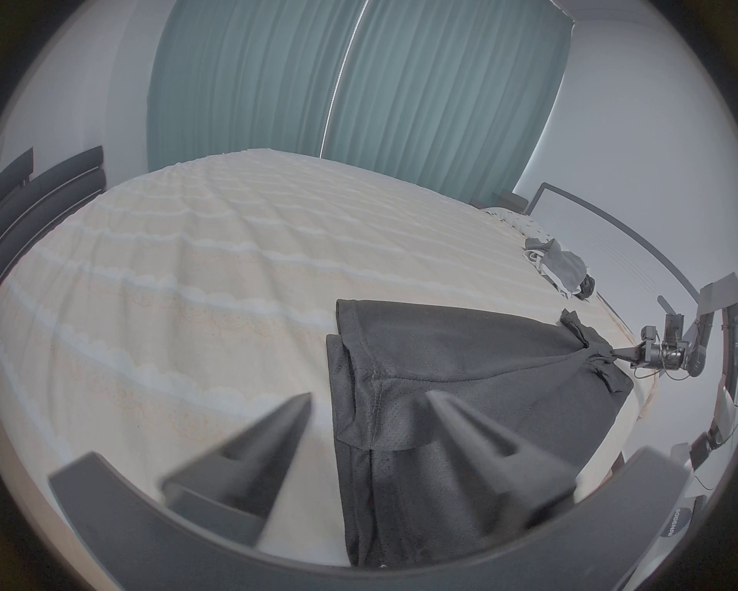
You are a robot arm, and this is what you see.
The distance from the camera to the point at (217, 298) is 0.141 m.
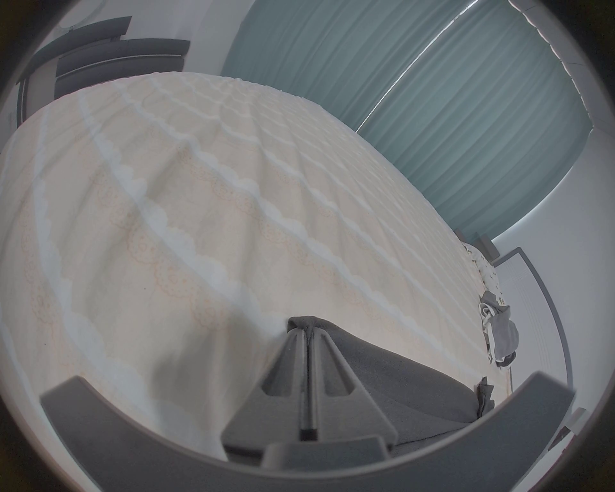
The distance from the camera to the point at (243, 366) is 0.075 m.
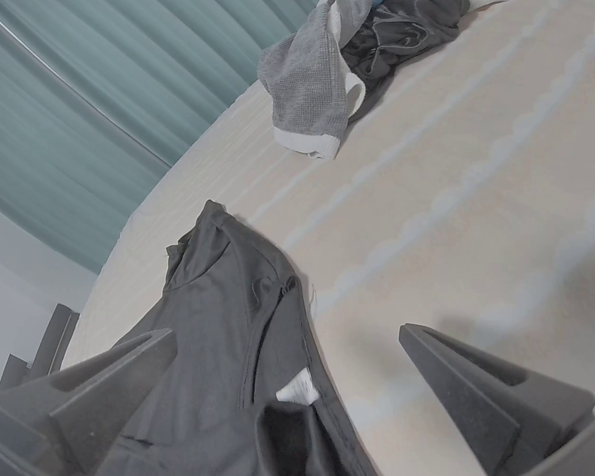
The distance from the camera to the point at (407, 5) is 0.206 m.
